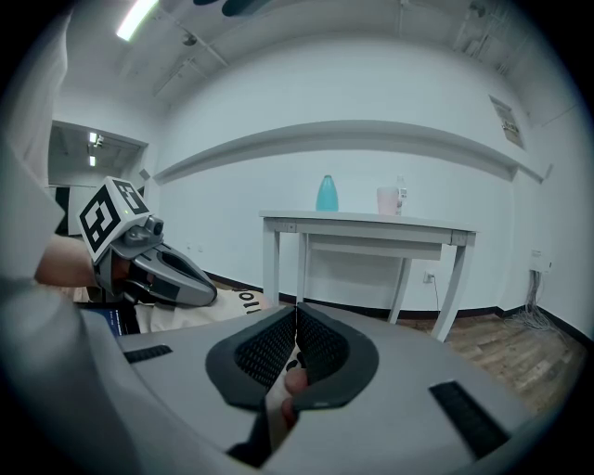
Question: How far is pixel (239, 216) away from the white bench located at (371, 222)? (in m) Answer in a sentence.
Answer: My estimate is 1.229 metres.

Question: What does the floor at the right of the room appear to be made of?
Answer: Wood or wood-look planks

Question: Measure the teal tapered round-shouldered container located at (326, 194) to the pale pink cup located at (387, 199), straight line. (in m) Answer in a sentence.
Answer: They're about 0.215 metres apart.

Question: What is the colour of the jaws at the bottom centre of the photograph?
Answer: Black or dark grey

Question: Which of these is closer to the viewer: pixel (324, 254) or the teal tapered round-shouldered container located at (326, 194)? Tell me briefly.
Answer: the teal tapered round-shouldered container located at (326, 194)

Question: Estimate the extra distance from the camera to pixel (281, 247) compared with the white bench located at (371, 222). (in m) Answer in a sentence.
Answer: It's 0.804 metres farther away.

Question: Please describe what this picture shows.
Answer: A wide-angle view from a gripper shows a pale room with a table holding several containers, while another hand-held gripper bearing black-and-white markers is visible on the left.

